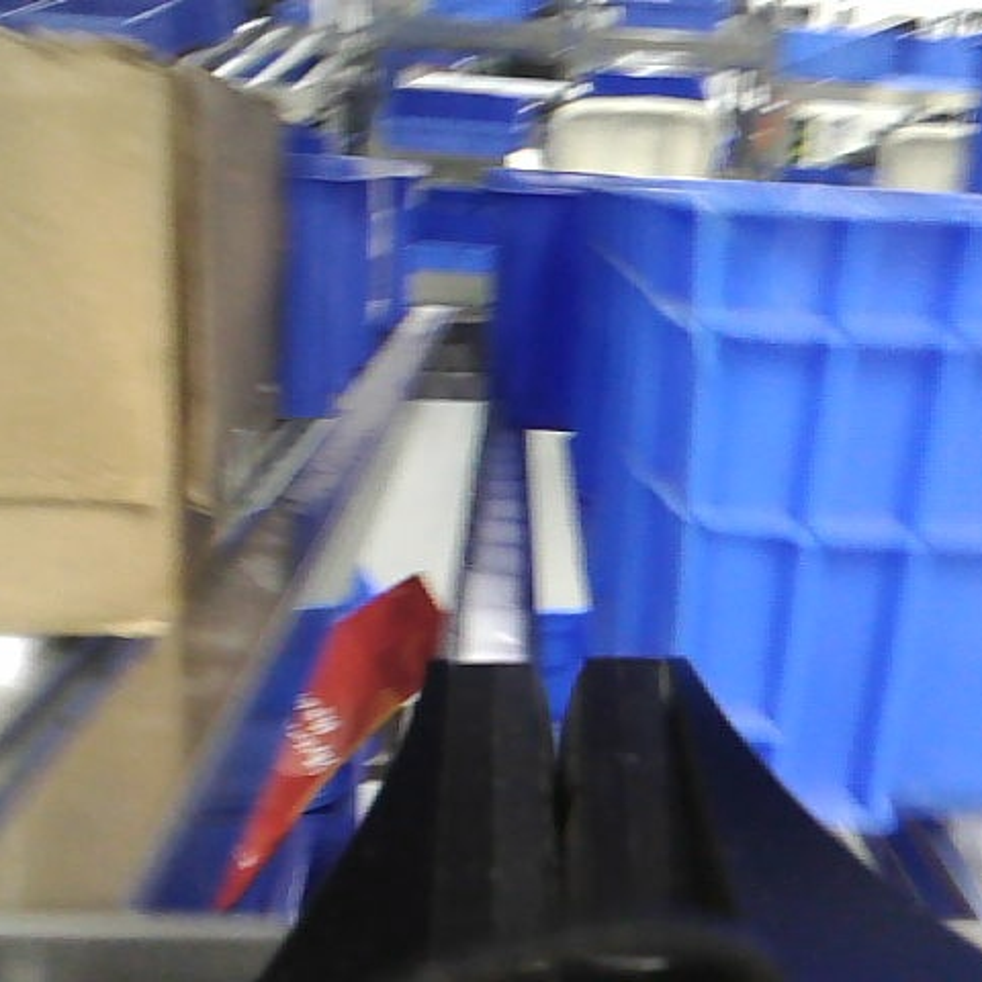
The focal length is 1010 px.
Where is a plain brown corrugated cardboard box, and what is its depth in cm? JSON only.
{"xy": [88, 307], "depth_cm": 32.2}
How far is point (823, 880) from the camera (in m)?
0.072
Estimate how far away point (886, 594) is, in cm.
25.8
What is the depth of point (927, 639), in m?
0.265
